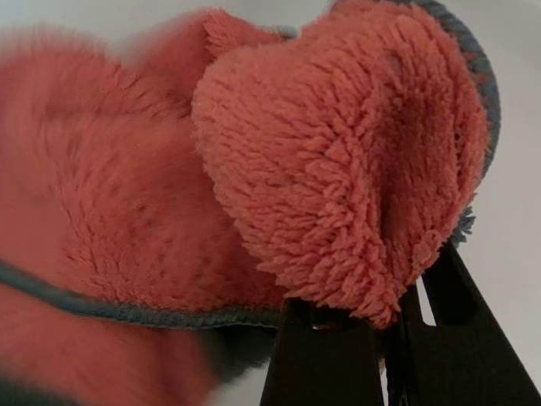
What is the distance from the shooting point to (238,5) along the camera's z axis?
25.7 centimetres

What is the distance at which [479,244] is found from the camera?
26.6cm

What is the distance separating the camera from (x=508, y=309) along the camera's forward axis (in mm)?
262

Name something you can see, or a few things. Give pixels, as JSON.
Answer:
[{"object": "small fluffy red-orange towel", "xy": [325, 168]}]

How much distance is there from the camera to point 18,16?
21.6 cm
